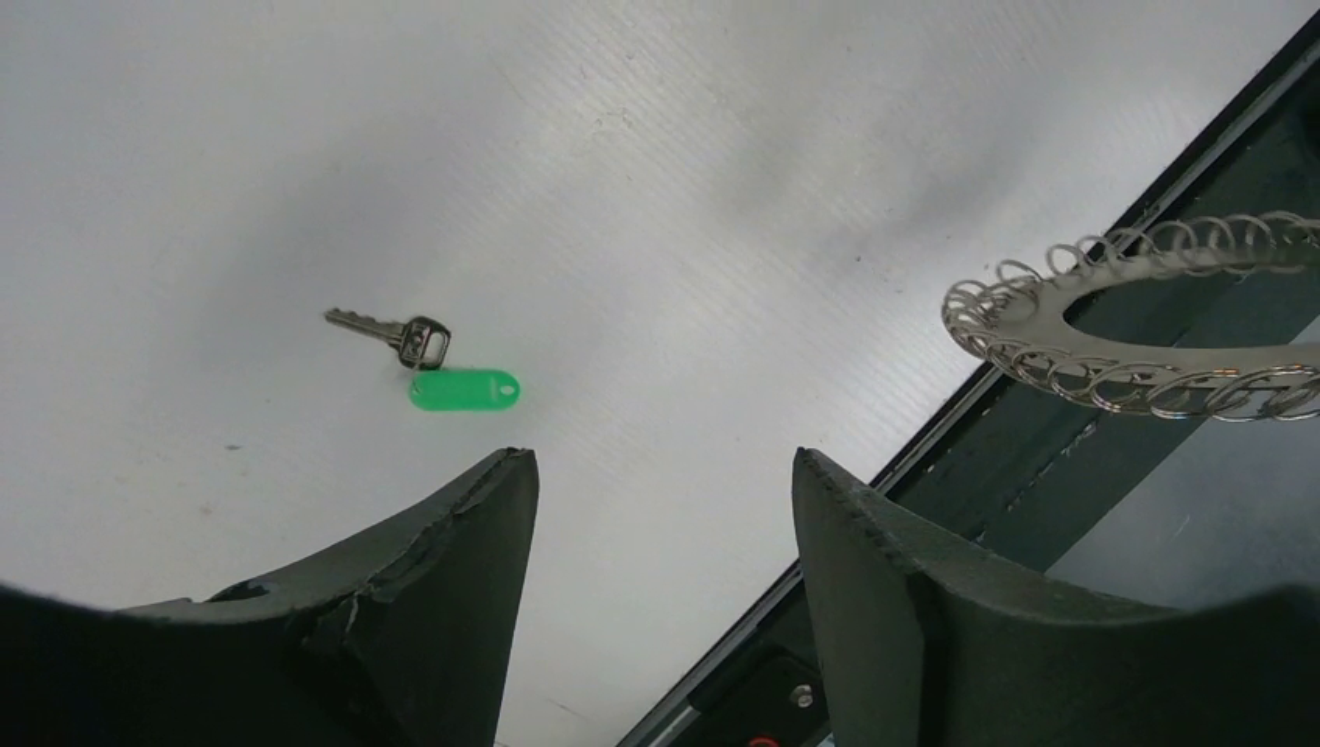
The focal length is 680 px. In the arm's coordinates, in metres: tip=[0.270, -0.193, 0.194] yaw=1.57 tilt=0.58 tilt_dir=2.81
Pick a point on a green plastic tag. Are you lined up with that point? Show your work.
Green plastic tag: at (447, 389)
Spot straight below the gripper: (590, 296)
Error right in the picture ≈ -0.066 m
Error up in the picture ≈ -0.036 m
Picture right, in the arm's axes = (cos(yaw), sin(yaw)) = (cos(1.57), sin(1.57)) = (0.001, 1.000)
Picture up, in the arm's axes = (-sin(yaw), cos(yaw)) = (-1.000, 0.001)
Move = error right × picture right + error up × picture up = -0.066 × (0.001, 1.000) + (-0.036) × (-1.000, 0.001) = (0.036, -0.066) m
New position = tip + move = (0.270, -0.193) + (0.036, -0.066) = (0.306, -0.259) m
Distance to move = √(0.036² + (-0.066)²) = 0.075 m
Lined up (within 0.02 m)? 0.075 ≥ 0.02, so no
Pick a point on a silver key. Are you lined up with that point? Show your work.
Silver key: at (405, 335)
Spot straight below the gripper: (590, 296)
Error right in the picture ≈ -0.083 m
Error up in the picture ≈ -0.013 m
Picture right, in the arm's axes = (cos(yaw), sin(yaw)) = (cos(1.57), sin(1.57)) = (0.001, 1.000)
Picture up, in the arm's axes = (-sin(yaw), cos(yaw)) = (-1.000, 0.001)
Move = error right × picture right + error up × picture up = -0.083 × (0.001, 1.000) + (-0.013) × (-1.000, 0.001) = (0.013, -0.083) m
New position = tip + move = (0.270, -0.193) + (0.013, -0.083) = (0.283, -0.276) m
Distance to move = √(0.013² + (-0.083)²) = 0.084 m
Lined up (within 0.02 m)? 0.084 ≥ 0.02, so no
